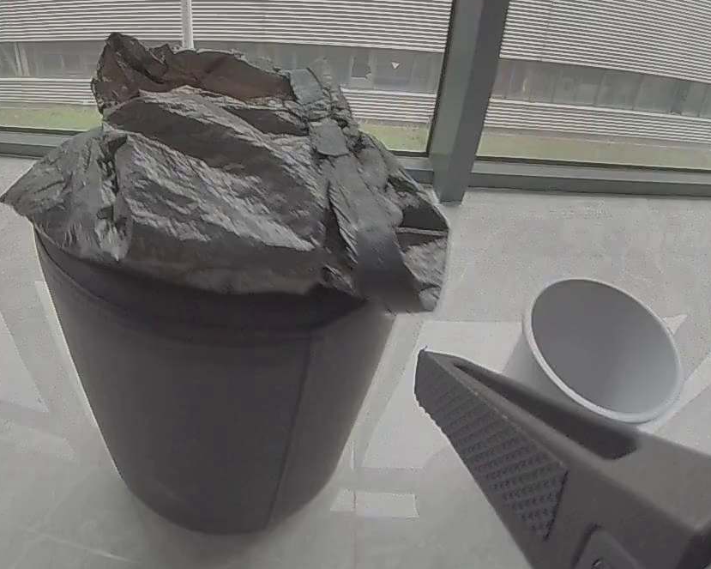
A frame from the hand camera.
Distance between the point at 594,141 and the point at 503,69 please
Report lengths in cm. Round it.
approximately 41 cm
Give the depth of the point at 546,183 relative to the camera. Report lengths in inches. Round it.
approximately 50 in
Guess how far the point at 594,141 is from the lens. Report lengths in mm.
approximately 1285 mm
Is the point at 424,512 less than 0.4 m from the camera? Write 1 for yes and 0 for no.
0
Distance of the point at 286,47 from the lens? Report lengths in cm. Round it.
approximately 98 cm
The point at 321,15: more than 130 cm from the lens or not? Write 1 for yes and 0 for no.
0
